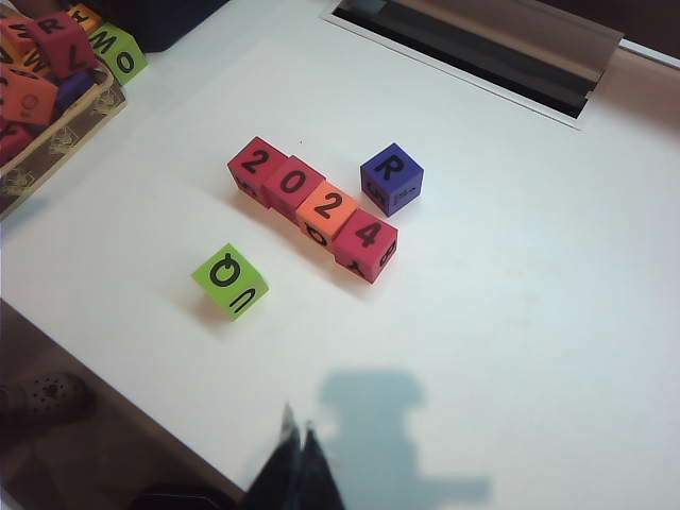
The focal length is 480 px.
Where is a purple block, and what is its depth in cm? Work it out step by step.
Pixel: (390, 175)
Edge pixels: (368, 196), (414, 162)
Size in pixels = √((414 − 368)² + (196 − 162)²) = 57 px
Physical size ≈ 6.7 cm
Distance = focal length × physical size ÷ size in pixels = 480 × 6.7 ÷ 57 = 56.4 cm
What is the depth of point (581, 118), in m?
0.608
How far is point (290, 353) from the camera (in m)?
0.506
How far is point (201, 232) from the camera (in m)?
0.571
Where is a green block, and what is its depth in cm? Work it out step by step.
Pixel: (227, 276)
Edge pixels: (210, 259), (252, 303)
Size in pixels = √((252 − 210)² + (303 − 259)²) = 61 px
Physical size ≈ 6.4 cm
Distance = focal length × physical size ÷ size in pixels = 480 × 6.4 ÷ 61 = 50.4 cm
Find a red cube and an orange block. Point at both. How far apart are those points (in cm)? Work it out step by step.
Red cube: pixel (364, 243), depth ≈ 49.8 cm
Orange block: pixel (326, 209), depth ≈ 51.7 cm
Gap across the image ≈ 5.5 cm
Depth gap = 51.7 − 49.8 = 1.9 cm
Distance = √(gap across the image² + depth gap²) = √(5.5² + 1.9²) = 5.8 cm
